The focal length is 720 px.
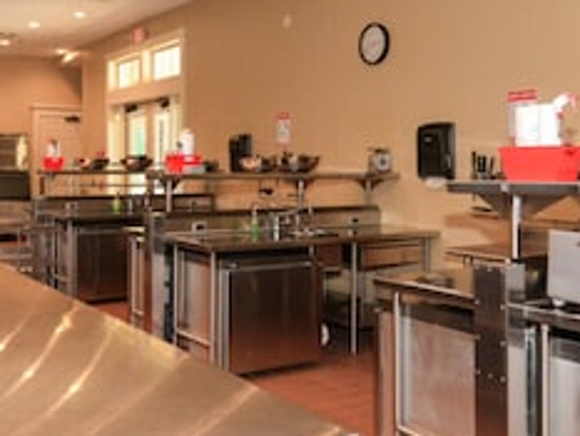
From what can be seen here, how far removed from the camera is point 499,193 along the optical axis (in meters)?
2.56

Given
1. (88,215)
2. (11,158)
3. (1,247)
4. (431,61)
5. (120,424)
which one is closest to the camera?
(120,424)

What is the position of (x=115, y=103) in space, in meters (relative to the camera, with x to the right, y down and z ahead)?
(-2.63, -1.74, 10.52)

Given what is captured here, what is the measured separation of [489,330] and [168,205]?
4038 mm

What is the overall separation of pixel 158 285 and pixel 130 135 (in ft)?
20.0

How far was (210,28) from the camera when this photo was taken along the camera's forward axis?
7.94m

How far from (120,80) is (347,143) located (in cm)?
552

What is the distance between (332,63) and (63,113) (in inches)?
320

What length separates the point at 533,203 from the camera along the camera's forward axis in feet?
8.69

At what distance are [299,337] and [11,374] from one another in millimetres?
3362

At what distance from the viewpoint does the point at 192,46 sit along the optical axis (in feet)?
27.2

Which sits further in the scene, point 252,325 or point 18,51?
point 18,51

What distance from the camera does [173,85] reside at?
352 inches

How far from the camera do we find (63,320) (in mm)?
2094

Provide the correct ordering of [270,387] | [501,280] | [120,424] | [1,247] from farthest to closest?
[1,247]
[270,387]
[501,280]
[120,424]

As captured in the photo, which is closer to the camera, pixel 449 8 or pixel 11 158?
pixel 449 8

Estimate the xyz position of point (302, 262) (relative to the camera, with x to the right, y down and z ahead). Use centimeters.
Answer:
(7, 28, 482)

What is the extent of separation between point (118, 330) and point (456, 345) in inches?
57.2

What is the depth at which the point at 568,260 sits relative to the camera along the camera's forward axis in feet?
8.22

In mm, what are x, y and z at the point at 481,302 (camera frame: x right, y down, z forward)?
(663, 285, 2580)

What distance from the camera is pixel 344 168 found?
20.3 feet

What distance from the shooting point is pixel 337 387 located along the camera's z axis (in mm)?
4458

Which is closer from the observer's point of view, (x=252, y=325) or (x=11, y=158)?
(x=252, y=325)
